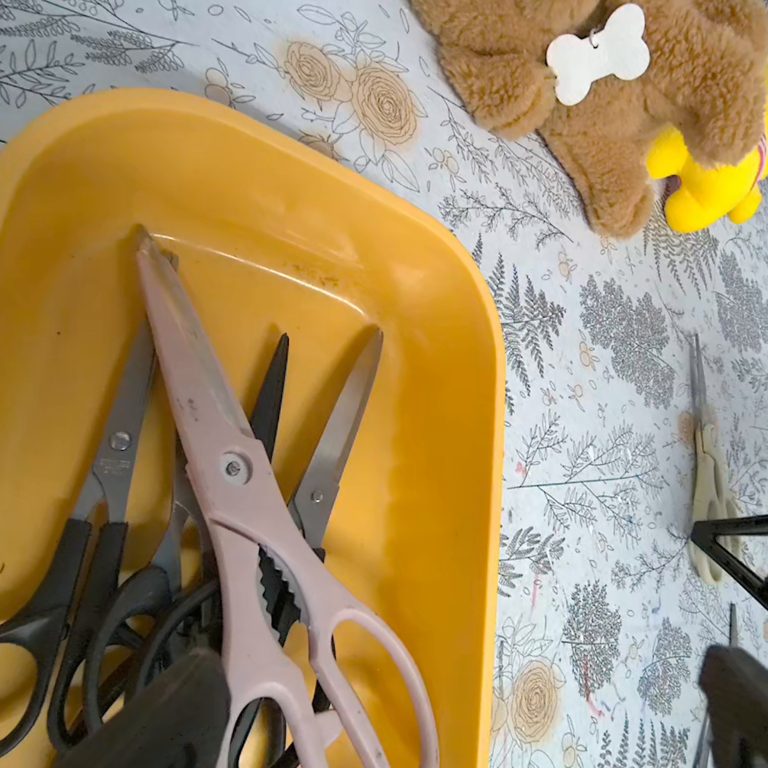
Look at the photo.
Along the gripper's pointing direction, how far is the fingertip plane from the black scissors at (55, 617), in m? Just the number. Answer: 0.04
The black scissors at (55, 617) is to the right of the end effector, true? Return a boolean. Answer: false
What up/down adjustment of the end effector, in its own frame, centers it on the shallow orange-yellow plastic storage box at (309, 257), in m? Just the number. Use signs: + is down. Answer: -0.03
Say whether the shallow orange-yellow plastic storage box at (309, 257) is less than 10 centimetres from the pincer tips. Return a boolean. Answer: false
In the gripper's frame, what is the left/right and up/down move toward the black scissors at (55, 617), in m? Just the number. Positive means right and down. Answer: (-0.12, 0.04)
